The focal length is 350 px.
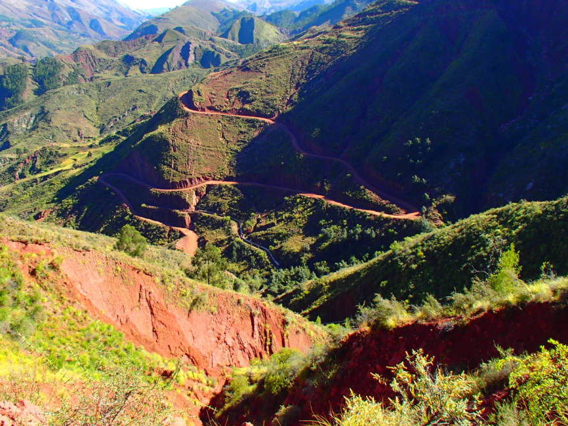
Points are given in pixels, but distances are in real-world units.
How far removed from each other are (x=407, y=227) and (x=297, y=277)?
1610cm

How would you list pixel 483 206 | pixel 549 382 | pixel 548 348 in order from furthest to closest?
pixel 483 206
pixel 548 348
pixel 549 382

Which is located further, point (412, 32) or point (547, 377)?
point (412, 32)

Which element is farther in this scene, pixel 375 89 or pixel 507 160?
pixel 375 89

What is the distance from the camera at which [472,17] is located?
69990 mm

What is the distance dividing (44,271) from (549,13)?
89436mm

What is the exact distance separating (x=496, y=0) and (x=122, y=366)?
90.2 m

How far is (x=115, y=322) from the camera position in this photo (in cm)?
1813

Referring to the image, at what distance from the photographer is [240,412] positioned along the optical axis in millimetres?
15465

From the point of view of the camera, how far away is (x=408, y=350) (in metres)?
11.2

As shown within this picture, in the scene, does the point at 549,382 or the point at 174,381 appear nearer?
the point at 549,382

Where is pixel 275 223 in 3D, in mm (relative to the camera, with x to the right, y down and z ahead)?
(-1445, 1735, 57590)

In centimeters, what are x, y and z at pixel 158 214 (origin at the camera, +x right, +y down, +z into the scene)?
(-2334, 25, 6319)

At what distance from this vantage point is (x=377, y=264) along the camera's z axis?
33051 millimetres

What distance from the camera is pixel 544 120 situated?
5188 centimetres

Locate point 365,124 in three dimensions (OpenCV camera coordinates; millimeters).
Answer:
(14806, -16419, 63849)

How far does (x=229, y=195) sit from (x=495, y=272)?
156 ft

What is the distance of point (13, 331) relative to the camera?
13240mm

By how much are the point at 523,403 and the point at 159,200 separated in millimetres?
64469

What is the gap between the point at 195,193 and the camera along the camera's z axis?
211ft

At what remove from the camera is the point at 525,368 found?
5.70 m

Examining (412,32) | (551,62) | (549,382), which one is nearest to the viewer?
(549,382)

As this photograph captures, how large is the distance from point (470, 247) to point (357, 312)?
401 inches
